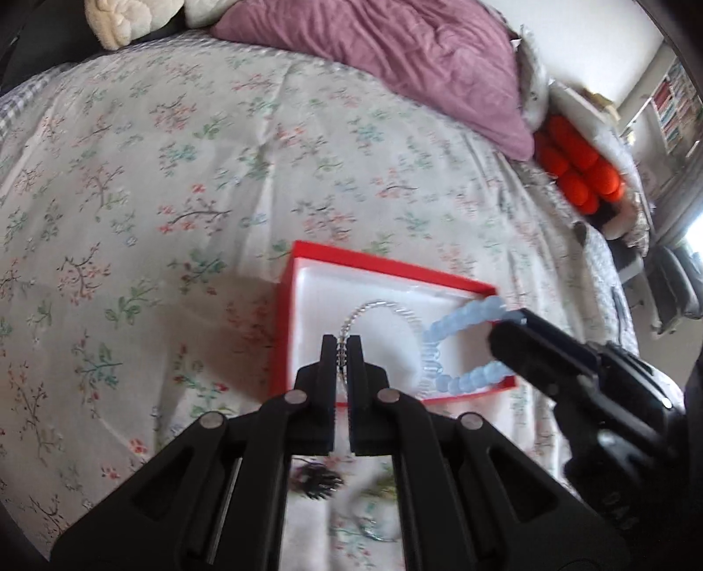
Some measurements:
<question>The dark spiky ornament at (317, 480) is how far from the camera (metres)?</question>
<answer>0.131 m.</answer>
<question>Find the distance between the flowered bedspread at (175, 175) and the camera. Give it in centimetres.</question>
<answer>19.4 cm.</answer>
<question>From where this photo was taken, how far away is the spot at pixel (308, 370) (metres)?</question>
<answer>0.095 m.</answer>
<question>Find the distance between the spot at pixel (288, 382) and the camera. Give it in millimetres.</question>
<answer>118 mm.</answer>
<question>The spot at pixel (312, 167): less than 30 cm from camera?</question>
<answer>Yep.</answer>
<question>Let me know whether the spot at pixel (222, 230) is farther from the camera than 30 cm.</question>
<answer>Nope.</answer>
